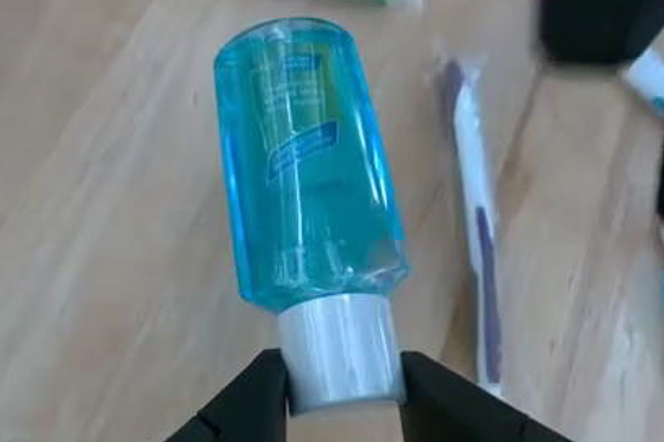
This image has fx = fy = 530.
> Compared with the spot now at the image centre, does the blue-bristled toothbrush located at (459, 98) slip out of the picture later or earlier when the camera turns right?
Later
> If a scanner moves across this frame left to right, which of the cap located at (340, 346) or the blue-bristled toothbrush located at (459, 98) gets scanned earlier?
The cap
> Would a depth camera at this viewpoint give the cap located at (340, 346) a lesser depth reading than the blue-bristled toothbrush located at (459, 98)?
Yes
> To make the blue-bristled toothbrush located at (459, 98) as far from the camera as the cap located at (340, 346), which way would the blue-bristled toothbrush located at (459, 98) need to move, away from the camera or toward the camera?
Toward the camera
